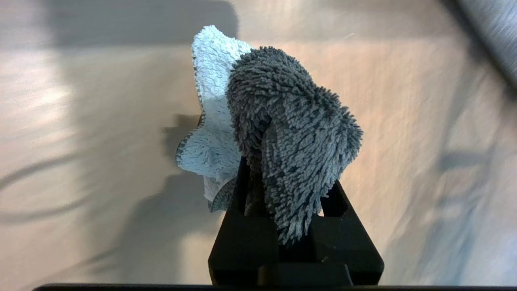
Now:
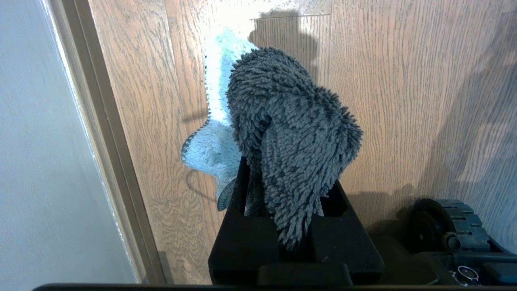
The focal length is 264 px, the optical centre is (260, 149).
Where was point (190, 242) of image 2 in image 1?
out of view
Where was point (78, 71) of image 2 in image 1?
out of view
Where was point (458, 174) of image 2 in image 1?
out of view
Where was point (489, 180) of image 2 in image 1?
out of view
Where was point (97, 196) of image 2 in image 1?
out of view
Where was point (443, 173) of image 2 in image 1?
out of view
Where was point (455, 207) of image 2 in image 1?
out of view
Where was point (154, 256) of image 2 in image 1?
out of view
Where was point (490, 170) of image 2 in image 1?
out of view
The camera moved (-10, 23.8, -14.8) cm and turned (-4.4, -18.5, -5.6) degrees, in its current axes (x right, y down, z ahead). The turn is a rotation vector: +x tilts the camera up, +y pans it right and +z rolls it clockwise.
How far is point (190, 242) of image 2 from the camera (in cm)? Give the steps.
Match in image 1: out of view, so can't triangulate
Estimated depth ≈ 64.2 cm
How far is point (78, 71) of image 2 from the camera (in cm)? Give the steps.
Match in image 1: out of view, so can't triangulate
Estimated depth ≈ 42.0 cm
